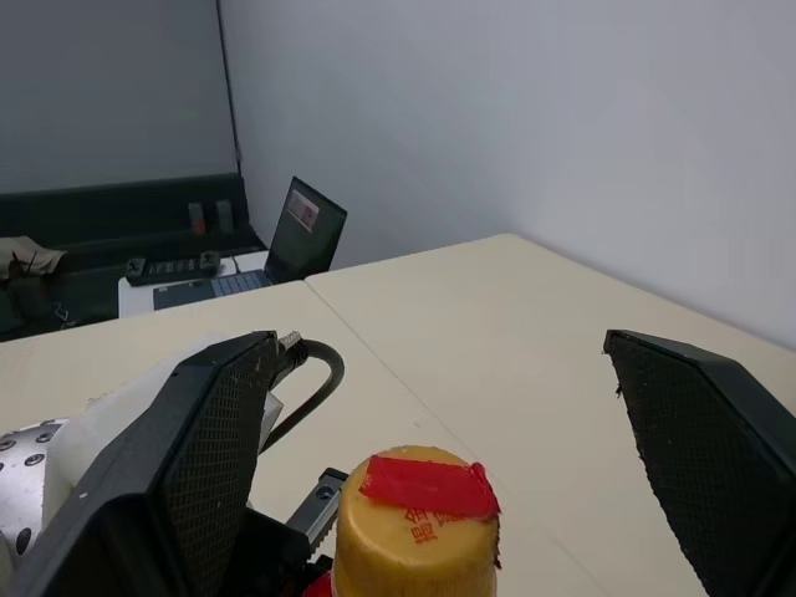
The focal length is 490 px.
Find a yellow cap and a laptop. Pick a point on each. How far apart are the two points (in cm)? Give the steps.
Yellow cap: pixel (396, 552), depth ≈ 8.6 cm
Laptop: pixel (307, 233), depth ≈ 91.1 cm
Gap in the image plane ≈ 23.6 cm
Depth gap = 91.1 - 8.6 = 82.5 cm
Total distance = √(gap in the image plane² + depth gap²) = √(23.6² + 82.5²) = 85.8 cm
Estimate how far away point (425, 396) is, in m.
0.451
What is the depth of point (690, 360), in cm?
7.6
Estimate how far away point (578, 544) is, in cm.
31.0
